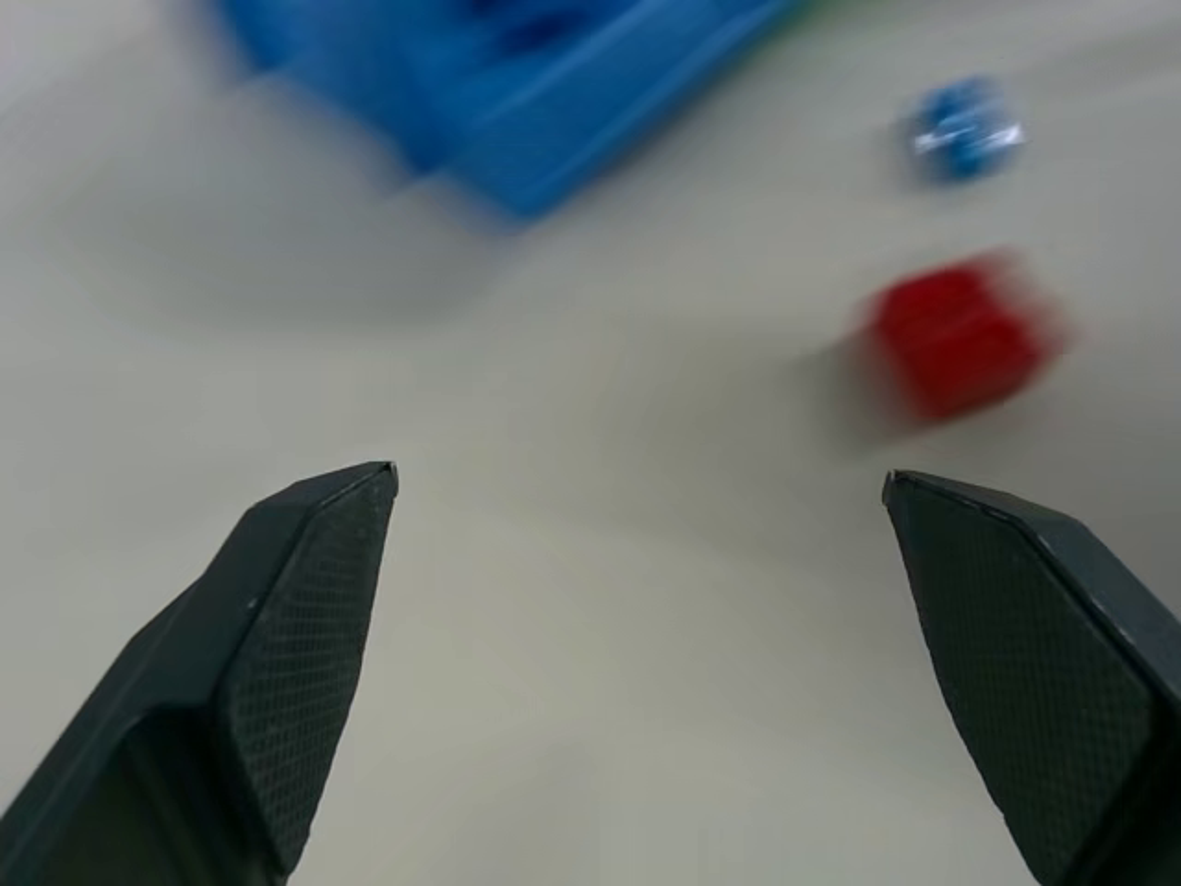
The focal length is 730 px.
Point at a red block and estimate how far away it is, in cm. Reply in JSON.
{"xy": [962, 331], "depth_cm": 17.3}
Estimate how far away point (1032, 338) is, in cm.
17.0
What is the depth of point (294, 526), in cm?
7.1
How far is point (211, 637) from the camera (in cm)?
6.1
